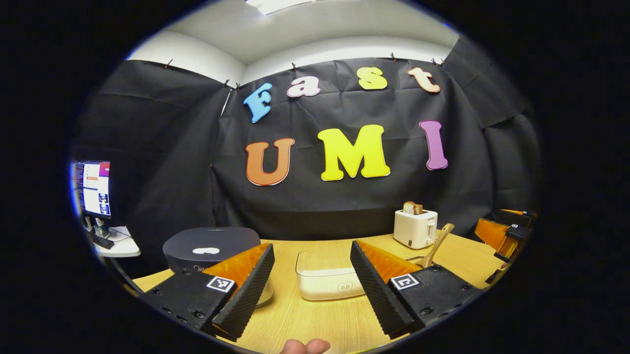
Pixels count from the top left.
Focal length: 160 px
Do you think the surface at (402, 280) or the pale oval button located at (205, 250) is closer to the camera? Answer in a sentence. It looks like the surface at (402, 280) is nearer.
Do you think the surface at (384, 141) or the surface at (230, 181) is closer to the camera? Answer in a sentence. That would be the surface at (384, 141).
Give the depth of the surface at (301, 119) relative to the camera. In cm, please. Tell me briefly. Estimated at 81.1 cm.
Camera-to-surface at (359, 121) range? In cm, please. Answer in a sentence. The surface at (359, 121) sits about 70.6 cm away.
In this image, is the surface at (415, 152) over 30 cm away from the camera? yes
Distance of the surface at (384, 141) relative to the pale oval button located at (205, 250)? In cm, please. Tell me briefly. About 77.1 cm, straight-line.
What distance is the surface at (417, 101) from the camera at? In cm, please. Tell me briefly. Depth: 59.6 cm.
